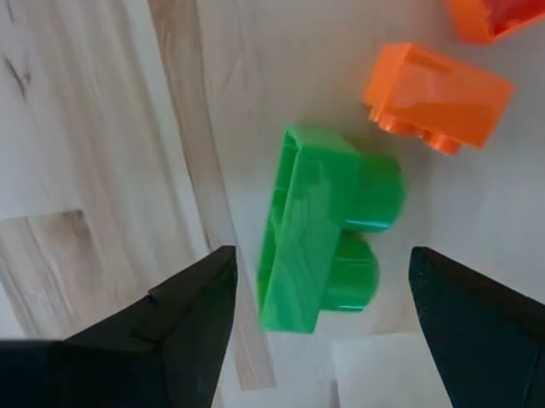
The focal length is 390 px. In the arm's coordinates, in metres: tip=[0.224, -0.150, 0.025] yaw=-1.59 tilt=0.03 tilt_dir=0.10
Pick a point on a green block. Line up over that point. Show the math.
Green block: at (323, 233)
Where the gripper would land: (329, 250)
Gap right in the picture ~ -0.002 m
Gap up in the picture ~ 0.006 m
Picture right, in the arm's axes = (cos(yaw), sin(yaw)) = (cos(-1.59), sin(-1.59)) = (-0.019, -1.000)
Picture up, in the arm's axes = (-sin(yaw), cos(yaw)) = (1.000, -0.019)
Move = gap right * picture right + gap up * picture up = -0.002 * (-0.019, -1.000) + 0.006 * (1.000, -0.019) = (0.006, 0.002) m
Goal = tip + move = (0.224, -0.150) + (0.006, 0.002) = (0.230, -0.148) m
Distance to move = sqrt(0.006**2 + 0.002**2) = 0.006 m
Lined up already (within 0.02 m)? 0.006 < 0.02, so yes
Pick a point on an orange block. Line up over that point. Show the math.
Orange block: at (437, 95)
Where the gripper would land: (329, 250)
Gap right in the picture ~ 0.027 m
Gap up in the picture ~ 0.047 m
Picture right, in the arm's axes = (cos(yaw), sin(yaw)) = (cos(-1.59), sin(-1.59)) = (-0.019, -1.000)
Picture up, in the arm's axes = (-sin(yaw), cos(yaw)) = (1.000, -0.019)
Move = gap right * picture right + gap up * picture up = 0.027 * (-0.019, -1.000) + 0.047 * (1.000, -0.019) = (0.046, -0.028) m
Goal = tip + move = (0.224, -0.150) + (0.046, -0.028) = (0.270, -0.178) m
Distance to move = sqrt(0.046**2 + (-0.028)**2) = 0.054 m
Lined up already (within 0.02 m)? 0.054 >= 0.02, so no
